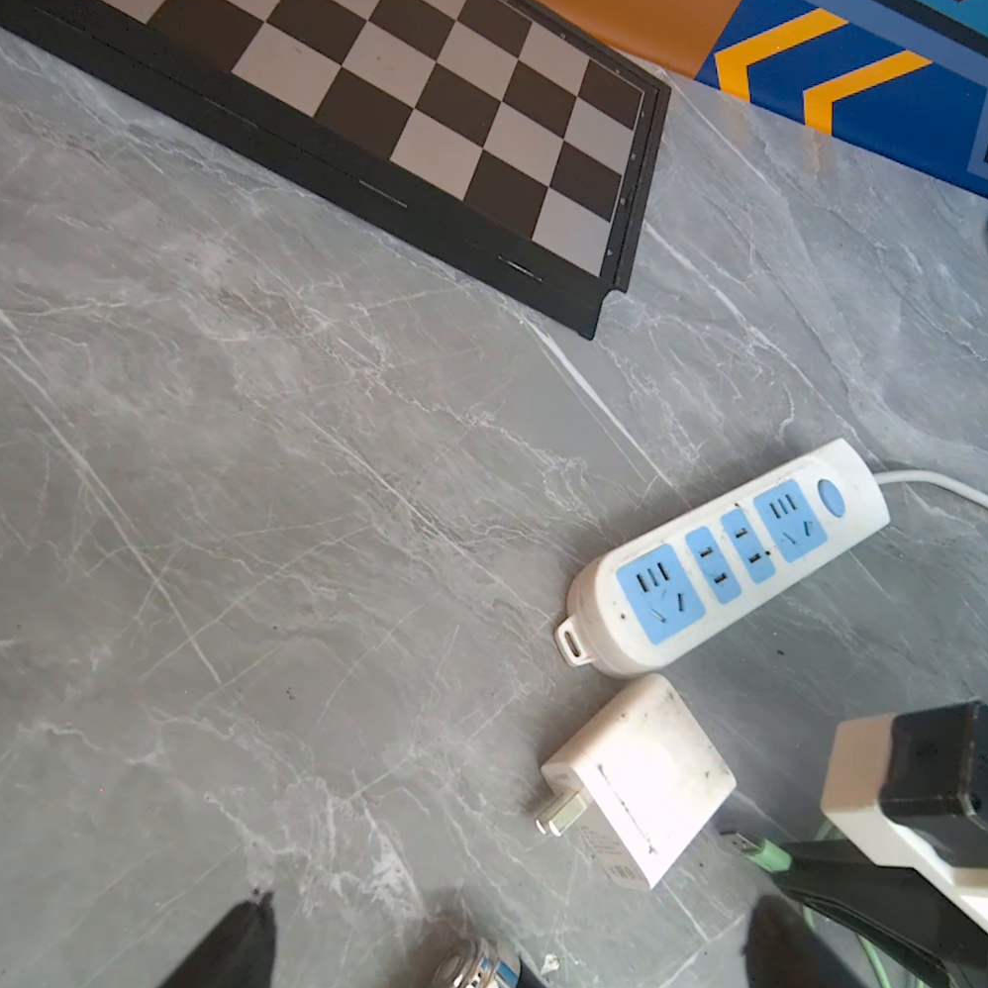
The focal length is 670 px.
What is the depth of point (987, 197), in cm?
61.6
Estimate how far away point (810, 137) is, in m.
0.50
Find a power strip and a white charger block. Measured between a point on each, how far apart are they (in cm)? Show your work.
Power strip: pixel (715, 562), depth ≈ 30.1 cm
White charger block: pixel (642, 781), depth ≈ 25.2 cm
Difference across the image ≈ 8.8 cm
Depth difference = 30.1 − 25.2 = 4.9 cm
Distance = √(difference across the image² + depth difference²) = √(8.8² + 4.9²) = 10.1 cm
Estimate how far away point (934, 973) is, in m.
0.25
